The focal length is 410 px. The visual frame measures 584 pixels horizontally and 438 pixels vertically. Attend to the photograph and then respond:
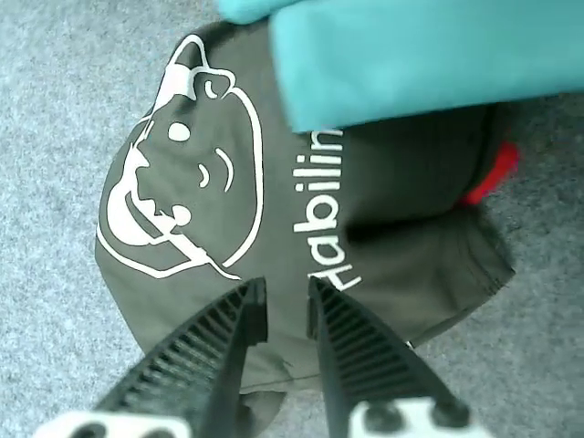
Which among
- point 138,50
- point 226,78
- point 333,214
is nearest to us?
point 333,214

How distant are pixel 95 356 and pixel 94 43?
0.236m

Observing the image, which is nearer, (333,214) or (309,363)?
(333,214)

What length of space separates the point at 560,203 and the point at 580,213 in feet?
0.038

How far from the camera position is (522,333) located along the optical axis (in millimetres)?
244

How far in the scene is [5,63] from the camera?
323 millimetres

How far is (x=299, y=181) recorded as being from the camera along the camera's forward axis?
180mm

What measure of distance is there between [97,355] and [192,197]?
19.5cm

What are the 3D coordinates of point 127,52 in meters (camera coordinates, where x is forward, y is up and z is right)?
(0.295, 0.119, -0.116)

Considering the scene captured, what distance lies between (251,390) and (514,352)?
0.161m

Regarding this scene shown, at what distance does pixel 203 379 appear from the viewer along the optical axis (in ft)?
0.284

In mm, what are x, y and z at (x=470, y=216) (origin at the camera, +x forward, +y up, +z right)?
(229, 2, 100)

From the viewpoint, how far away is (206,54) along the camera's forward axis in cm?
20.8

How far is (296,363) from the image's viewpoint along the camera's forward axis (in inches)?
9.35

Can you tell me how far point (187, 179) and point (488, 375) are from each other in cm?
21.1

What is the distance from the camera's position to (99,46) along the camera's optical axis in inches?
11.83

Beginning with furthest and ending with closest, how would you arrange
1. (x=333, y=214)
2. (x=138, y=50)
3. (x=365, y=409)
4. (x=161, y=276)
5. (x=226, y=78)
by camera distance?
(x=138, y=50), (x=161, y=276), (x=226, y=78), (x=333, y=214), (x=365, y=409)

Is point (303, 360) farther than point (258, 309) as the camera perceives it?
Yes

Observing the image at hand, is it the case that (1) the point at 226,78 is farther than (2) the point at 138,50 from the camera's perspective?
No

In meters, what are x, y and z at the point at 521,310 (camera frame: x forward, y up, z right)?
(0.244, -0.053, 0.136)

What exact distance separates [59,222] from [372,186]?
25.9cm

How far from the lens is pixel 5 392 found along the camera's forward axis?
348mm

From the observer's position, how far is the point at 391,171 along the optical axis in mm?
177
